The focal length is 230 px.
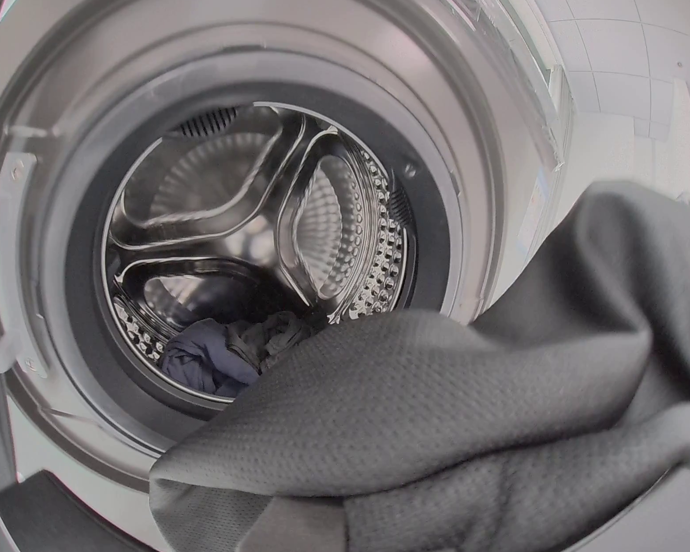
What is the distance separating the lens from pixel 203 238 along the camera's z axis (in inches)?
13.52

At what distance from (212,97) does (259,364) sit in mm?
295

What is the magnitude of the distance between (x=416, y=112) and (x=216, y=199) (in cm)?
32.3

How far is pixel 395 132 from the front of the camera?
13.3 centimetres

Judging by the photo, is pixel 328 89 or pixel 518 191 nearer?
pixel 328 89

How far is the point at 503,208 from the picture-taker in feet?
0.72

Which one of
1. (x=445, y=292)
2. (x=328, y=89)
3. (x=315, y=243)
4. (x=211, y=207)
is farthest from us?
(x=315, y=243)

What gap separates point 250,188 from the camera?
0.35 metres

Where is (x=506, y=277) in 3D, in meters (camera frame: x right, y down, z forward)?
(0.229, 0.001, 0.284)

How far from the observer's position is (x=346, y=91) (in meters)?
0.11

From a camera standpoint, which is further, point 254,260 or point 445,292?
point 254,260

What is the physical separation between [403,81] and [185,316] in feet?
1.49

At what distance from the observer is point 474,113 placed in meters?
0.16

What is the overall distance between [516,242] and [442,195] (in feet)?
0.61

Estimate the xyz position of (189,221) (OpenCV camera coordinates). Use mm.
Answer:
(-249, -89, 325)

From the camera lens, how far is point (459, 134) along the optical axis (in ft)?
0.53

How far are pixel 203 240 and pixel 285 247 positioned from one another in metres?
0.14

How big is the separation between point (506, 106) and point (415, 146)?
14.5 cm

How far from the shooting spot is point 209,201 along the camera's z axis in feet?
1.09

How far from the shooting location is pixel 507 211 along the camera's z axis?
22.6cm

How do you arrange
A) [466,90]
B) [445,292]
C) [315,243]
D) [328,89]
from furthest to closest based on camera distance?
[315,243], [445,292], [466,90], [328,89]

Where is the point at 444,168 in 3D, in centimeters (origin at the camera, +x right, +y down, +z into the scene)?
(7.7, -8.5, 16.1)

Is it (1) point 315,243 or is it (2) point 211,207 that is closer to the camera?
(2) point 211,207
